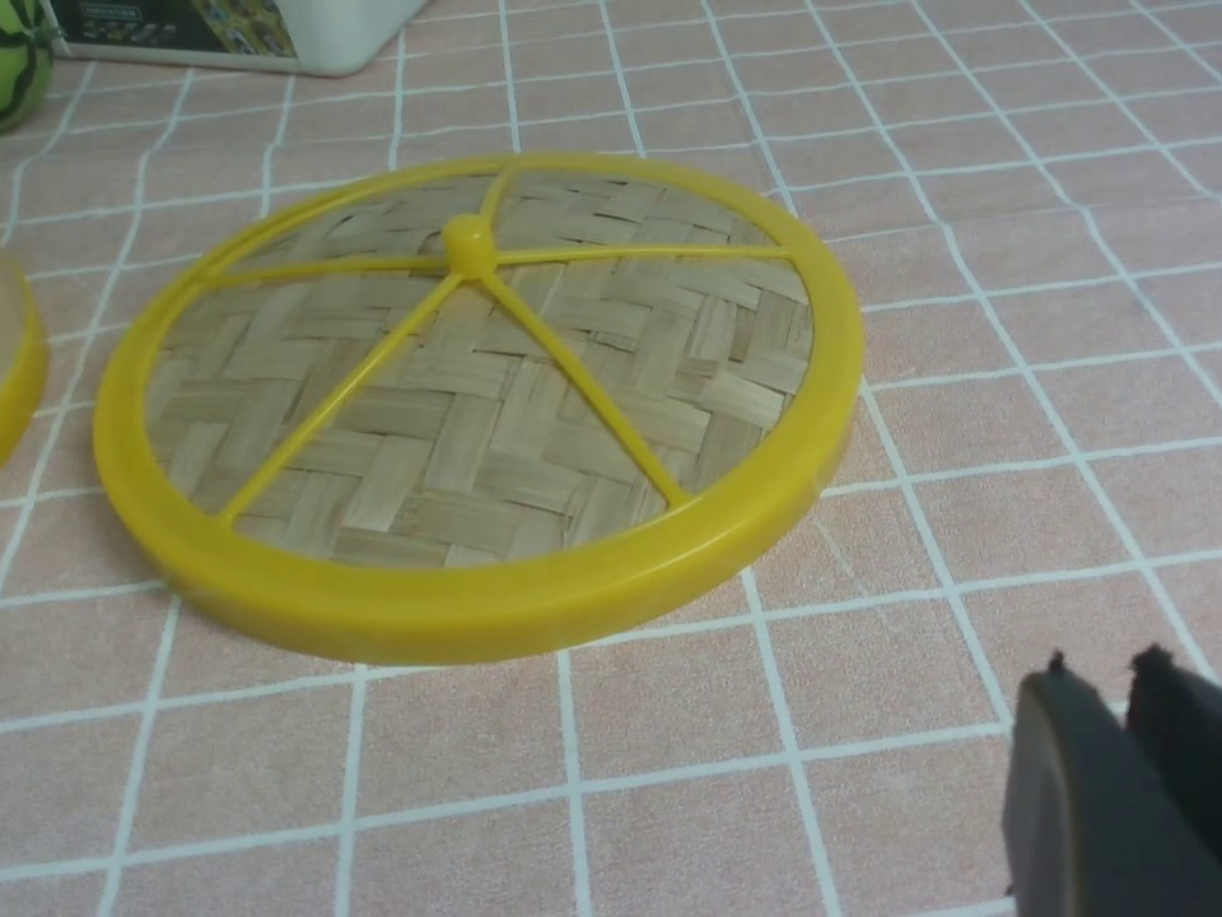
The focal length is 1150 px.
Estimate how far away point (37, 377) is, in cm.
37.3
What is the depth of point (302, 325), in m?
0.348
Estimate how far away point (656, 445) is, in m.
0.302
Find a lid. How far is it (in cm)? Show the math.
Pixel: (477, 395)
Edge pixels: (102, 483), (862, 336)
Apparent size = √((862 − 102)² + (483 − 336)²) = 774 px
True size ≈ 21.3 cm
Depth = focal length × true size ÷ apparent size = 1150 × 21.3 ÷ 774 = 31.6 cm
